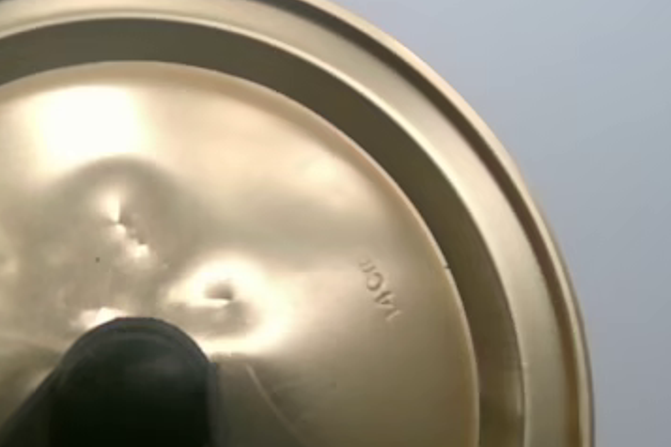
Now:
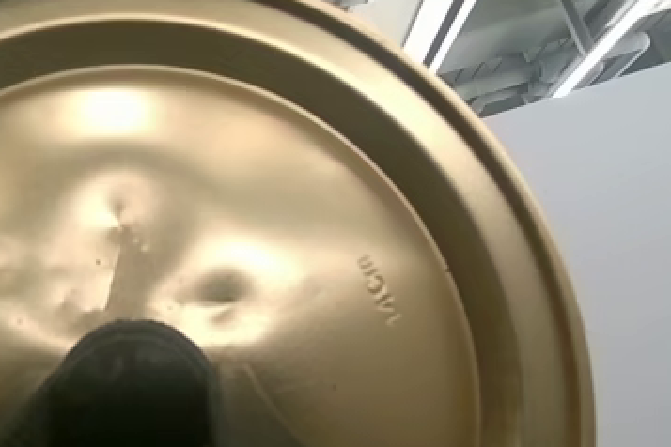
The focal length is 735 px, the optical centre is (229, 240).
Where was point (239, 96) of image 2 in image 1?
moved
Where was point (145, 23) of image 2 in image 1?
moved
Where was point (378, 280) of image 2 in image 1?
moved
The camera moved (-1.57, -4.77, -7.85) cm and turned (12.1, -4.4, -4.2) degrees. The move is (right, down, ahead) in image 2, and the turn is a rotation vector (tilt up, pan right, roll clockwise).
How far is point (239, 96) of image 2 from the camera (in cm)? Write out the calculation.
In image 1: it moved, so can't triangulate
Depth ≈ 15.7 cm
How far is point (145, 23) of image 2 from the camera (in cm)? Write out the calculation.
In image 1: it moved, so can't triangulate
Depth ≈ 15.1 cm
